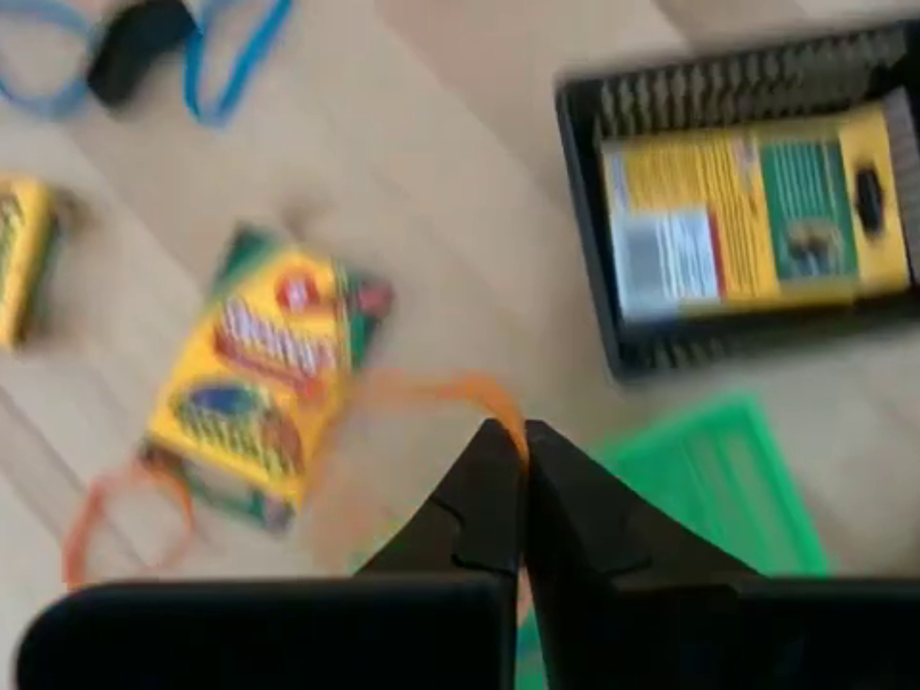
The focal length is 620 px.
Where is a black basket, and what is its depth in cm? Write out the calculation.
Position in the image: (919, 66)
Edges: (776, 44), (830, 335)
Size in pixels = sqrt((830 - 776)^2 + (335 - 44)^2) = 296 px
Actual size ≈ 10.6 cm
Distance from the camera = focal length * actual size / size in pixels = 620 * 10.6 / 296 = 22.2 cm
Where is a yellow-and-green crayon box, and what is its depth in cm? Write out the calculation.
Position in the image: (250, 403)
Edges: (206, 501), (317, 257)
Size in pixels = sqrt((317 - 206)^2 + (501 - 257)^2) = 268 px
Actual size ≈ 11.3 cm
Distance from the camera = focal length * actual size / size in pixels = 620 * 11.3 / 268 = 26.1 cm
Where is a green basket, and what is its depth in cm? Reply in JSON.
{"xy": [702, 466], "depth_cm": 26.2}
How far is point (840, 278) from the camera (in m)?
0.253
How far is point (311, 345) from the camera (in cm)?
25.8
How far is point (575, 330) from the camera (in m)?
0.269
